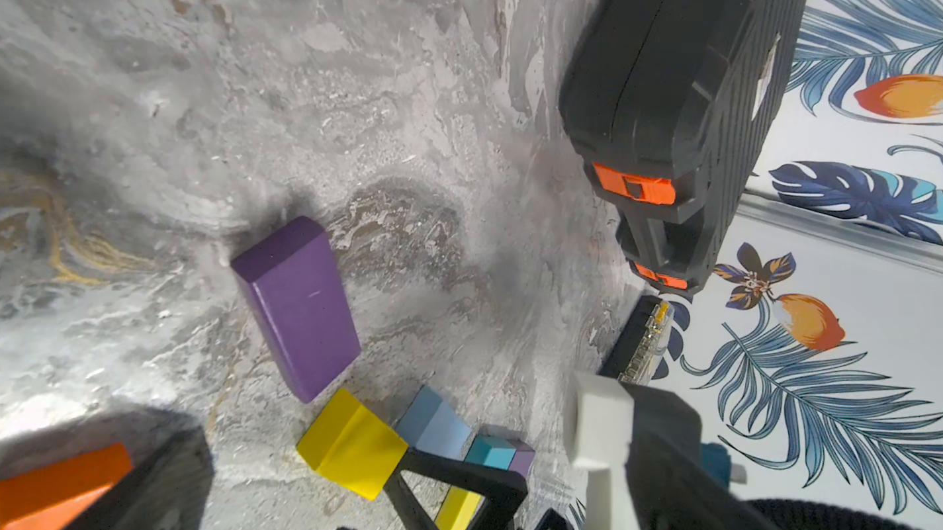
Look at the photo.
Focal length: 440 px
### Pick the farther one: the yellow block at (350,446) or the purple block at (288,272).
The yellow block is deeper.

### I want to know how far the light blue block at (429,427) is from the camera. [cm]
I'd say 25.2 centimetres.

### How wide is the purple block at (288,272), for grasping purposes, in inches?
Just about 1.2 inches.

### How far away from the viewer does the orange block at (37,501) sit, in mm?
Around 109 millimetres.

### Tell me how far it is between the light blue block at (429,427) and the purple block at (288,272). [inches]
Roughly 6.1 inches.

